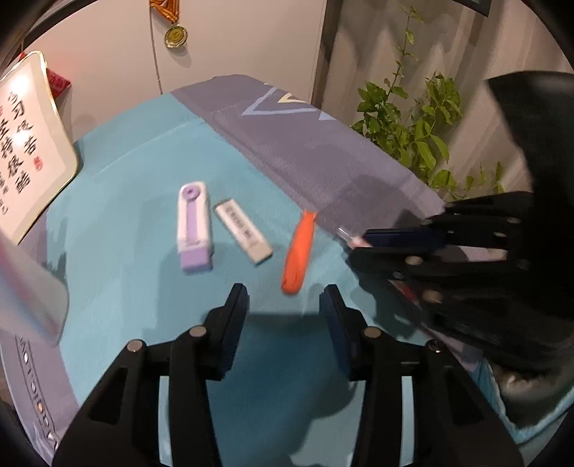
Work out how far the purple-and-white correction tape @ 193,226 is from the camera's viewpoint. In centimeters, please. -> I'd estimate 14.5 centimeters.
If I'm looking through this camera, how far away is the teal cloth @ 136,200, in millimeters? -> Around 170 millimeters.
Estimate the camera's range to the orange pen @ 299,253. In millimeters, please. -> Estimated at 145 millimeters.
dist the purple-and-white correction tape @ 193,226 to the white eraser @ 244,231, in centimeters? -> About 3.6 centimeters, straight-line.
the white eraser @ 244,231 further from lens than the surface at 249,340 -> yes
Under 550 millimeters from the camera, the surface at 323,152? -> yes
